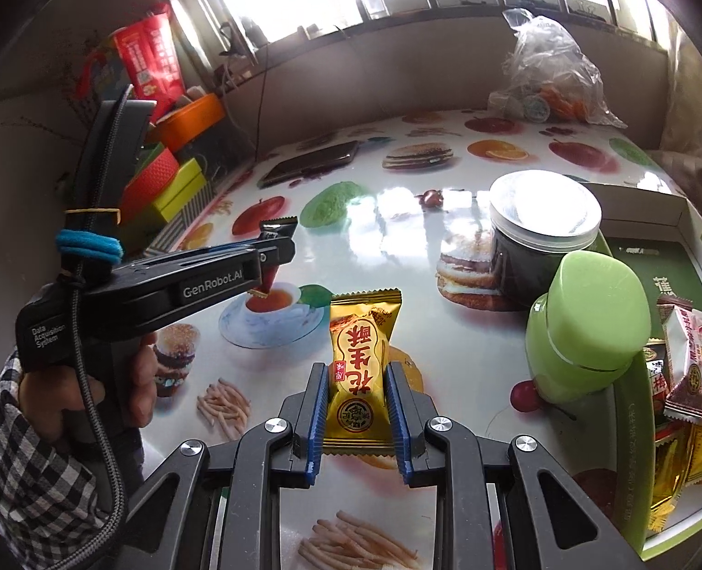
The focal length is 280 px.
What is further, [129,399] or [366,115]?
[366,115]

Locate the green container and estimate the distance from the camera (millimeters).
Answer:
(585, 325), 73 millimeters

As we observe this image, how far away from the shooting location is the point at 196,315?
0.861ft

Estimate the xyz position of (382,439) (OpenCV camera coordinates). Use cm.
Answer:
(1.2, 5.9, 9.7)

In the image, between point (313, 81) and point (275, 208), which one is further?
point (313, 81)

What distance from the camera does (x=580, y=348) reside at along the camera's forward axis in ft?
0.246

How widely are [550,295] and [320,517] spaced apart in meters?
0.156

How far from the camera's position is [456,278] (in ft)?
0.613

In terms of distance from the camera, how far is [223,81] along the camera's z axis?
1.725ft

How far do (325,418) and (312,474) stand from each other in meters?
0.032

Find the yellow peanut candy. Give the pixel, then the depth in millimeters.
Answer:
(362, 366), 113 millimeters

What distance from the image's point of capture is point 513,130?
323 millimetres

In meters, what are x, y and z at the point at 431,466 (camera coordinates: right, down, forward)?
(0.022, 0.049, 0.063)

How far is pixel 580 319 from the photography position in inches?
2.96

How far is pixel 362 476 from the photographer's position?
12.2cm

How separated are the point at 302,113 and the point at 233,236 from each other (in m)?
0.379

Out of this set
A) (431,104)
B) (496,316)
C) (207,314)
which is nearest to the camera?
(496,316)

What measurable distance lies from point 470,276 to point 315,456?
157mm

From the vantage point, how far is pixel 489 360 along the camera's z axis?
142 millimetres
